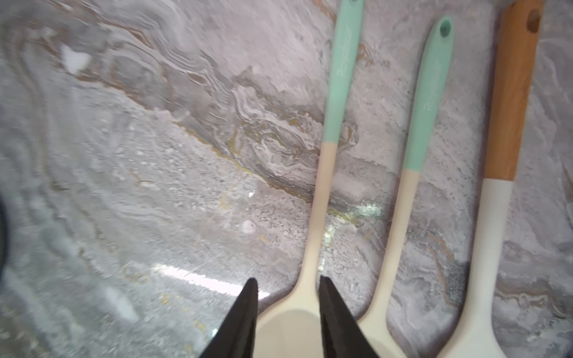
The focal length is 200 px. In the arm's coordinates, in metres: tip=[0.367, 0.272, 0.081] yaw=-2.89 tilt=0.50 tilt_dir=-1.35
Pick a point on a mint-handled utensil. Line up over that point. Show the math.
Mint-handled utensil: at (436, 56)
Where the gripper would land: (286, 247)
Offset right in the picture ≈ 0.109 m
Offset up in the picture ≈ 0.135 m
Picture right, in the arm's axes = (cos(yaw), sin(yaw)) = (cos(-2.89), sin(-2.89)) = (-0.969, -0.249)
Picture up, in the arm's axes = (-sin(yaw), cos(yaw)) = (0.249, -0.969)
Move = offset right * picture right + offset up * picture up = 0.109 * (-0.969, -0.249) + 0.135 * (0.249, -0.969) = (-0.072, -0.158) m
Target = tip + move = (0.367, 0.272) + (-0.072, -0.158) = (0.295, 0.114) m
Length of the move = sqrt((-0.072)^2 + (-0.158)^2) = 0.174 m
Already lined up (within 0.02 m)? 0.174 >= 0.02, so no
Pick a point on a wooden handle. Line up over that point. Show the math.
Wooden handle: at (522, 15)
Where the gripper would land: (286, 247)
Offset right in the picture ≈ 0.167 m
Offset up in the picture ≈ 0.160 m
Picture right, in the arm's axes = (cos(yaw), sin(yaw)) = (cos(-2.89), sin(-2.89)) = (-0.969, -0.249)
Picture up, in the arm's axes = (-sin(yaw), cos(yaw)) = (0.249, -0.969)
Move = offset right * picture right + offset up * picture up = 0.167 * (-0.969, -0.249) + 0.160 * (0.249, -0.969) = (-0.122, -0.197) m
Target = tip + move = (0.367, 0.272) + (-0.122, -0.197) = (0.245, 0.075) m
Length of the move = sqrt((-0.122)^2 + (-0.197)^2) = 0.232 m
Already lined up (within 0.02 m)? 0.232 >= 0.02, so no
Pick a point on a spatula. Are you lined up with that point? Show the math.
Spatula: at (472, 342)
Where the gripper would land: (286, 247)
Offset right in the picture ≈ 0.140 m
Offset up in the picture ≈ -0.063 m
Picture right, in the arm's axes = (cos(yaw), sin(yaw)) = (cos(-2.89), sin(-2.89)) = (-0.969, -0.249)
Picture up, in the arm's axes = (-sin(yaw), cos(yaw)) = (0.249, -0.969)
Move = offset right * picture right + offset up * picture up = 0.140 * (-0.969, -0.249) + (-0.063) * (0.249, -0.969) = (-0.151, 0.026) m
Target = tip + move = (0.367, 0.272) + (-0.151, 0.026) = (0.216, 0.298) m
Length of the move = sqrt((-0.151)^2 + 0.026^2) = 0.153 m
Lined up (within 0.02 m)? 0.153 >= 0.02, so no
